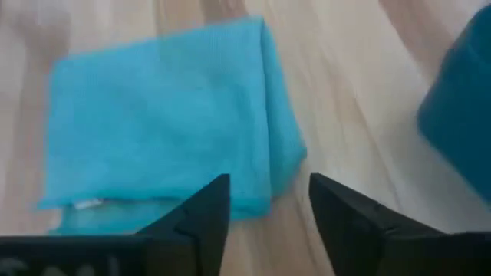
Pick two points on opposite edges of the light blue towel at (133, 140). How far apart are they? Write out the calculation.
Actual size ~ 18.1 cm
Edges: (46, 158), (290, 109)
Size in pixels = sqrt((290 - 46)**2 + (158 - 109)**2) = 249 px
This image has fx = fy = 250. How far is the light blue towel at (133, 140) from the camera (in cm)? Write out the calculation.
Distance = focal length * actual size / size in pixels = 250 * 18.1 / 249 = 18.2 cm
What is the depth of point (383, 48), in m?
0.166
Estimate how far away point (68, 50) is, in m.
0.225
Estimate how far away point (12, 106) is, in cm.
21.5
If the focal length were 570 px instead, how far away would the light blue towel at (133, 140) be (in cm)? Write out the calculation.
Distance = focal length * actual size / size in pixels = 570 * 18.1 / 249 = 41.4 cm
